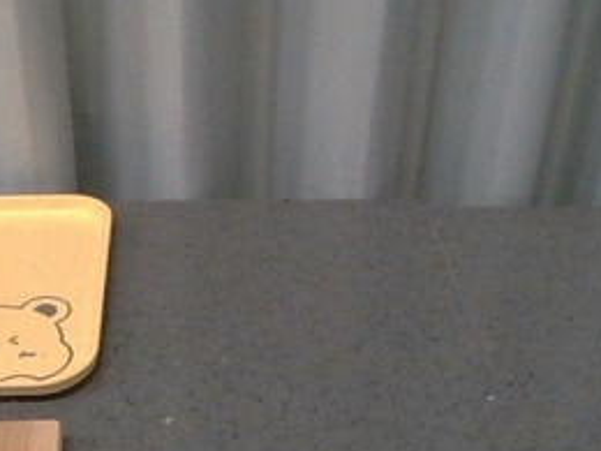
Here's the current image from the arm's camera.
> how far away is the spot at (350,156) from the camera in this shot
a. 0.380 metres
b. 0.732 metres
b. 0.732 metres
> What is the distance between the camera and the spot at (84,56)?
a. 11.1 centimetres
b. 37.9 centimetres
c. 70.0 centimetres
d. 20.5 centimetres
c. 70.0 centimetres
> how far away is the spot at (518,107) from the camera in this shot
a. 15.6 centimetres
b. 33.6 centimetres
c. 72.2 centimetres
c. 72.2 centimetres
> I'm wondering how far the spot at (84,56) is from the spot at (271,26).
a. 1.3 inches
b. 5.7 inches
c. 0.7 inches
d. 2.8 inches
b. 5.7 inches
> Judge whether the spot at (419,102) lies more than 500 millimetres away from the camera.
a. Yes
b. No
a. Yes
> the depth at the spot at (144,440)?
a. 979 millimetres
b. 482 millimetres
b. 482 millimetres
